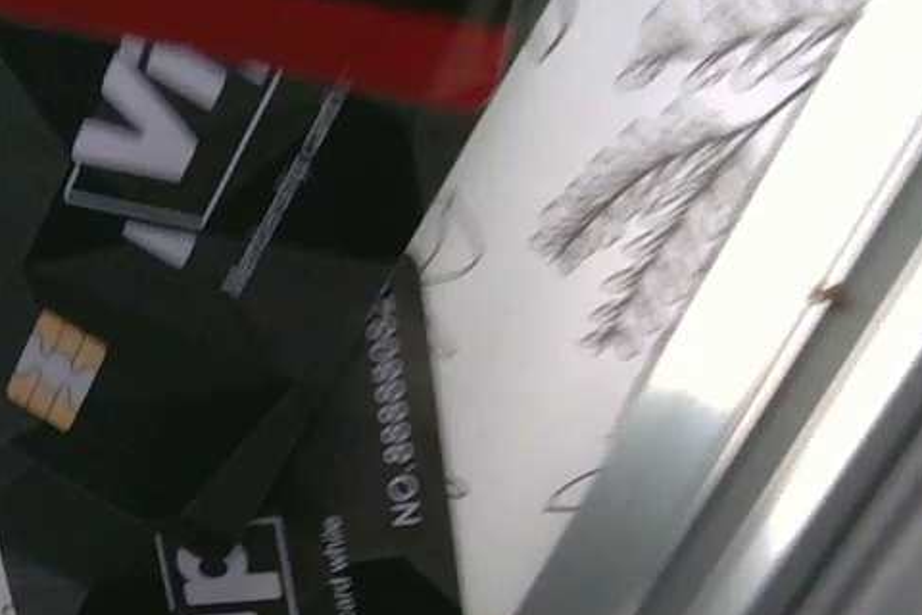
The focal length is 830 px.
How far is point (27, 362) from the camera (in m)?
0.093
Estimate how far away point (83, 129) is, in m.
0.086
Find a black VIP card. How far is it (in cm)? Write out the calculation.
Pixel: (125, 250)
Edge pixels: (64, 476), (198, 55)
Size in pixels = sqrt((198 - 64)^2 + (476 - 55)^2) = 442 px
Physical size ≈ 4.8 cm
Depth = focal length * physical size / size in pixels = 830 * 4.8 / 442 = 9.0 cm
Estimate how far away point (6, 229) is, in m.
0.090
